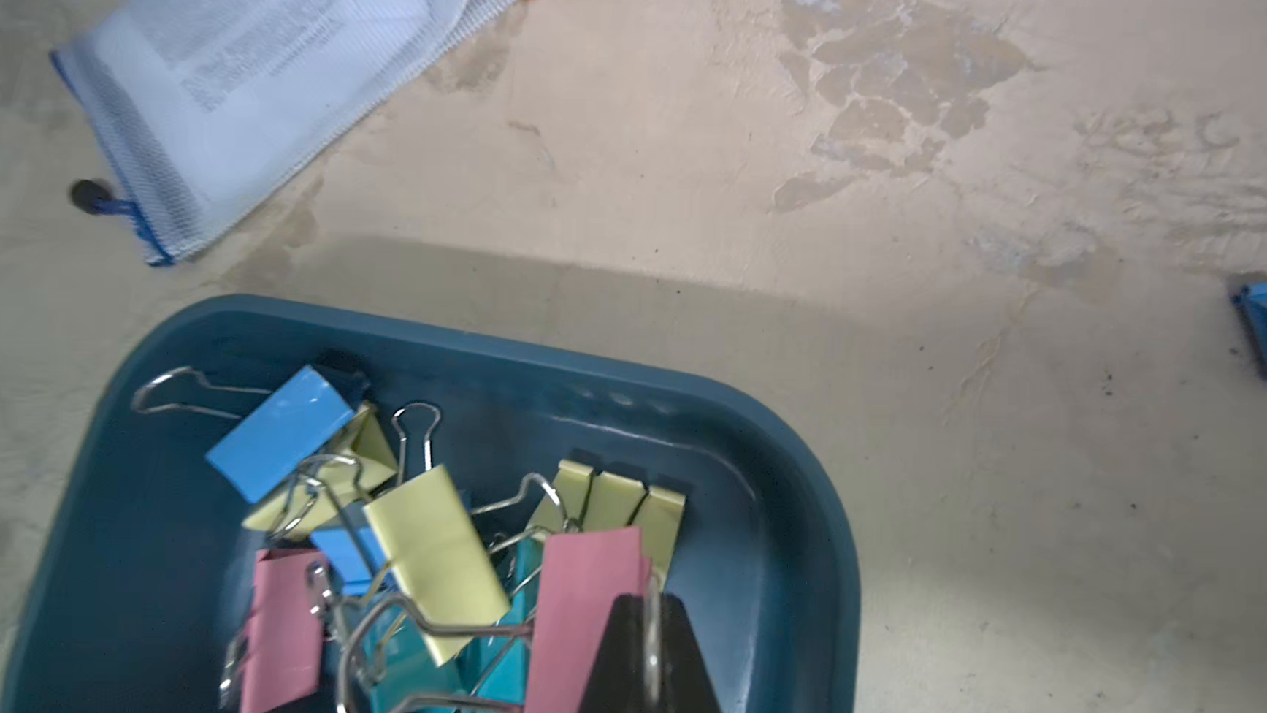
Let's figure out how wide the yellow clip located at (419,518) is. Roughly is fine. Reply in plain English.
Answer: Roughly 3 cm.
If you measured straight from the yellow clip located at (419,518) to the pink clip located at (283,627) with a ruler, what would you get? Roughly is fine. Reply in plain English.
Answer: About 8 cm.
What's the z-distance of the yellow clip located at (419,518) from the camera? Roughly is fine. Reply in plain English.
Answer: About 16 cm from the camera.
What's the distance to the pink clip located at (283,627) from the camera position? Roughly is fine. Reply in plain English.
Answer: I'd say 19 cm.
